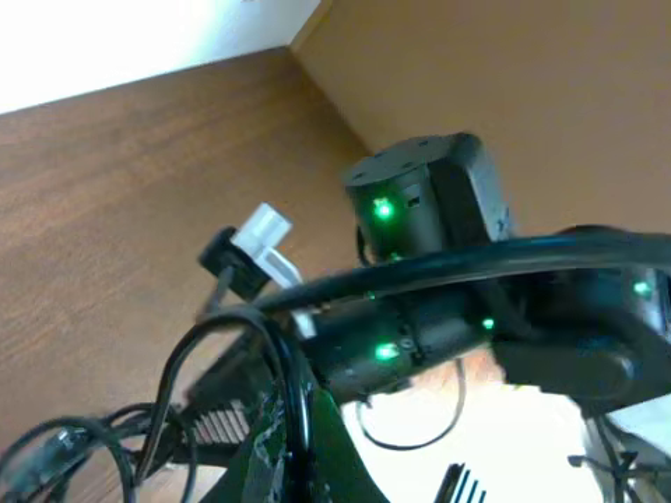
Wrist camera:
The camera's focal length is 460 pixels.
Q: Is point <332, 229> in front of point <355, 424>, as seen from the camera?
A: No.
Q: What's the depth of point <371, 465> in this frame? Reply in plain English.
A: It's about 60.4cm away.
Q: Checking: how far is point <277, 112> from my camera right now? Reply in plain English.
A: Looks like 80.3cm.
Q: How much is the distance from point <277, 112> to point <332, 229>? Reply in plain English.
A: roughly 23.7cm
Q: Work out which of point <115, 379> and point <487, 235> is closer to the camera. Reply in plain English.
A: That's point <487, 235>.
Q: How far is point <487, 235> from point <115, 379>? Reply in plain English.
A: roughly 40.7cm
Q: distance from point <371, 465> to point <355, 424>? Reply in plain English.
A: 5.6cm
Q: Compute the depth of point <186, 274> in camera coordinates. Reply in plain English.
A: It's about 55.5cm away.
